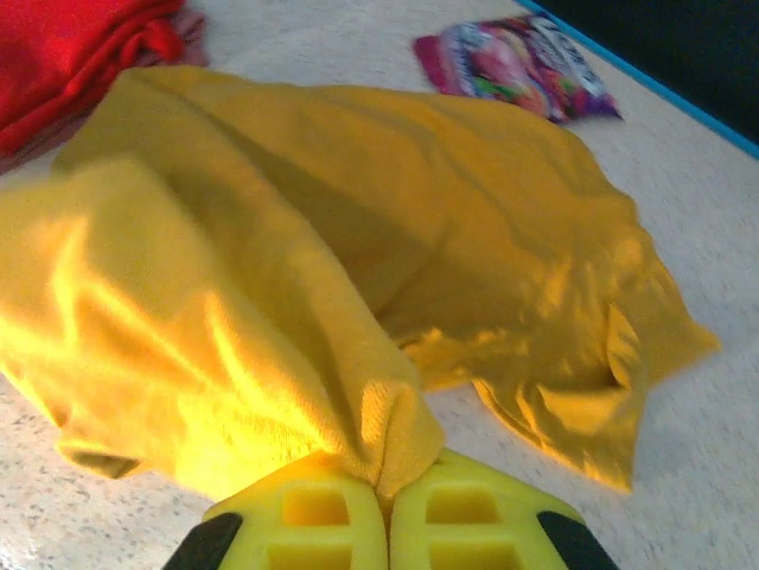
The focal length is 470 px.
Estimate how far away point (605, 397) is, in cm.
30.3
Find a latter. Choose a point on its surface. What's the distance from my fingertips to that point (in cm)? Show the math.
Where the fingertips would meet: pixel (388, 462), depth: about 9.3 cm
Latter: pixel (516, 65), depth: about 38.9 cm
Forward = object depth - fingertip depth = 38.9 - 9.3 = 29.6 cm
Right of the fingertips: about 11.3 cm
Down from the fingertips: about -22.3 cm
Distance = sqrt(forward^2 + right^2 + down^2) = sqrt(29.6^2 + 11.3^2 + (-22.3)^2) = 38.7 cm
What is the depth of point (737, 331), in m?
0.359
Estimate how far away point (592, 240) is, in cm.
35.7
